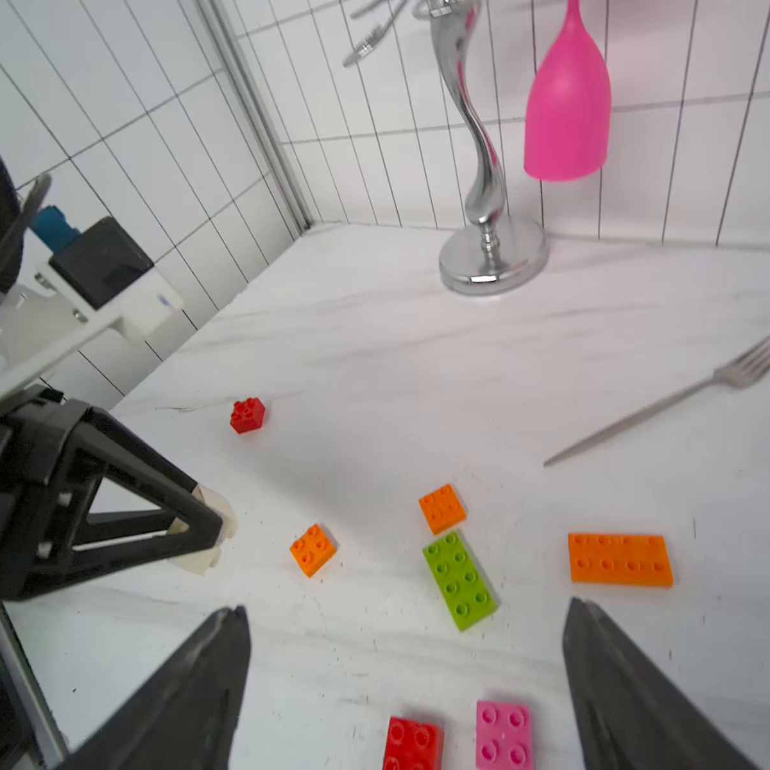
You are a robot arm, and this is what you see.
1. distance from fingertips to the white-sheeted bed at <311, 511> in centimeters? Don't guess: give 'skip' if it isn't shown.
skip
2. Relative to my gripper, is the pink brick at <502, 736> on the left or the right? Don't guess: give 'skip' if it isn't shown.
right
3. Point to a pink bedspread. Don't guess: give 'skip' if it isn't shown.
skip
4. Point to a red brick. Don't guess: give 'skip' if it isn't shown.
<413, 744>
